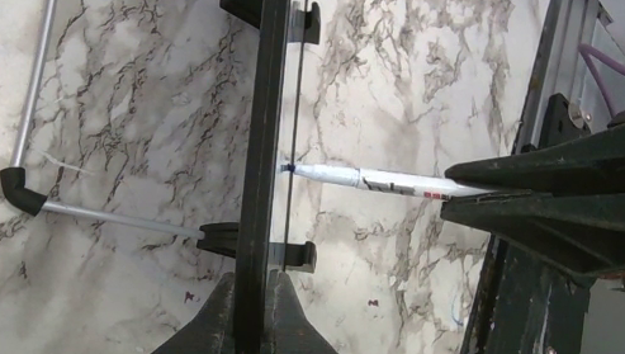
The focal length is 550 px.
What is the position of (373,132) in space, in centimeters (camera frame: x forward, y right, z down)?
(41.6, 4.5, -3.3)

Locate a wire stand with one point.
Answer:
[33, 93]

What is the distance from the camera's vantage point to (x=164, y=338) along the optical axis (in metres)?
0.276

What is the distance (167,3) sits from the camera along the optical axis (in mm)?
332

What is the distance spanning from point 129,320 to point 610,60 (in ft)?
2.183

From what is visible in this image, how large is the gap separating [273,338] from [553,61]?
0.610 m

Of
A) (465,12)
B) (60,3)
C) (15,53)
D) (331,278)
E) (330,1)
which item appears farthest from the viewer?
(465,12)

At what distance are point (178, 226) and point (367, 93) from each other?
19.5cm

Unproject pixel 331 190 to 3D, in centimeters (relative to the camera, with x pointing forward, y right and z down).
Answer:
(37.3, 1.2, 1.0)

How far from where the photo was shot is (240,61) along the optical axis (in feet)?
1.162

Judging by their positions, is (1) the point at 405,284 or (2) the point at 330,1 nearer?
(1) the point at 405,284

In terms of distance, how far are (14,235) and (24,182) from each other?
0.084 feet

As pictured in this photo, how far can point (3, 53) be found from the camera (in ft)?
0.864

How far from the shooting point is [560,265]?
0.268 m

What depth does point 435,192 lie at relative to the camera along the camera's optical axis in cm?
25.5

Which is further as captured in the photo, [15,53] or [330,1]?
[330,1]

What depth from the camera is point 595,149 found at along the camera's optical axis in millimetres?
235

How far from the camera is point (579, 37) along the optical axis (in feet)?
2.235
